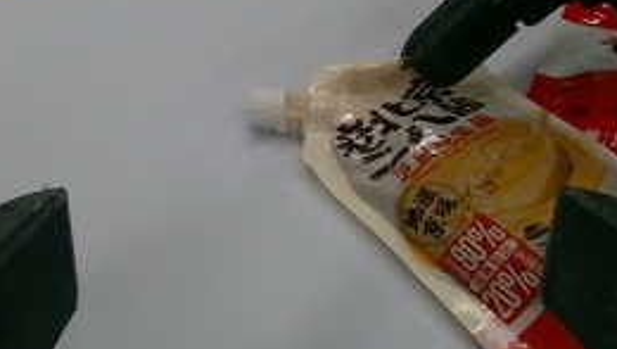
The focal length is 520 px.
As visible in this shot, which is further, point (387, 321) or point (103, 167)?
point (103, 167)

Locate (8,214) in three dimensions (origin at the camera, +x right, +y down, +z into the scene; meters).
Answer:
(-0.049, 0.007, 0.078)

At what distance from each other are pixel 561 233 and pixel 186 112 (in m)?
0.192

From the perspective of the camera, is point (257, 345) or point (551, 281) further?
point (257, 345)

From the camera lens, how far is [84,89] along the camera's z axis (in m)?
0.266

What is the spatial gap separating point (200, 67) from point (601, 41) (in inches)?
8.05

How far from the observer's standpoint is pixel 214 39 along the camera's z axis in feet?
0.965

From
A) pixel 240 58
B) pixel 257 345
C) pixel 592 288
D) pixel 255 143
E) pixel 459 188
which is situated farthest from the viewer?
pixel 240 58

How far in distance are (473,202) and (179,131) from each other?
135 millimetres

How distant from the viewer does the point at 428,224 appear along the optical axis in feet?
0.621

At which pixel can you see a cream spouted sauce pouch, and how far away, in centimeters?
[447,188], 19.2 centimeters

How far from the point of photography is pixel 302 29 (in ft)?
0.981

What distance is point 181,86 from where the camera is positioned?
0.265 m

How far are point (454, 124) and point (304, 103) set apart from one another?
0.064 metres

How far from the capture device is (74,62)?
28.2 cm

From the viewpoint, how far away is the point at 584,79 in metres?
0.243

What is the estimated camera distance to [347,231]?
20.2 cm

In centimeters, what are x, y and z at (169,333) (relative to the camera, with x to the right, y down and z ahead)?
(-4.8, 5.5, 17.2)
